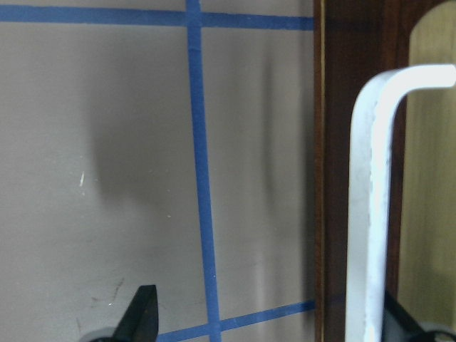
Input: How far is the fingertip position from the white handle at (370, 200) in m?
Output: 0.069
